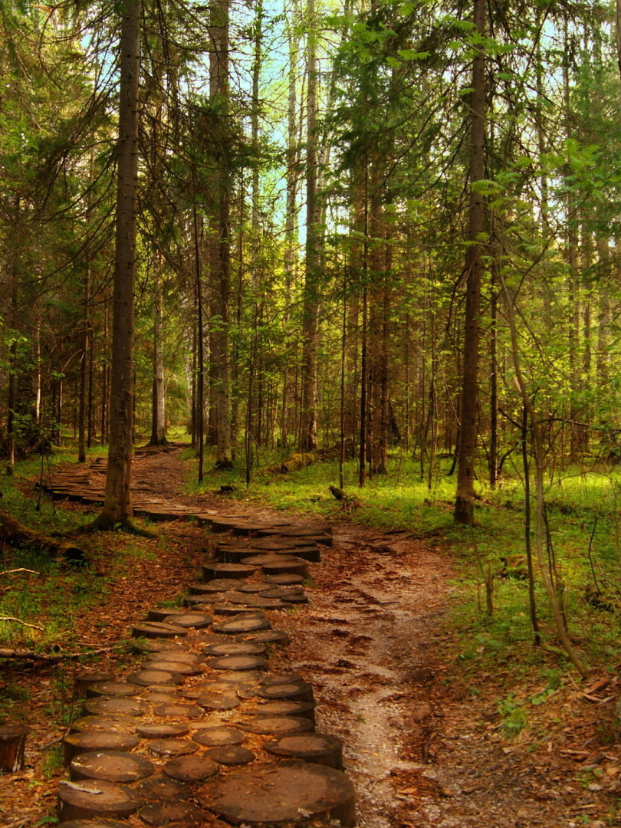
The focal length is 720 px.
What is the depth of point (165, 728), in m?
4.012
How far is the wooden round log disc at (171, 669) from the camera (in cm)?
503.5
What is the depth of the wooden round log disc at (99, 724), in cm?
408.6
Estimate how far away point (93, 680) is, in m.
4.809
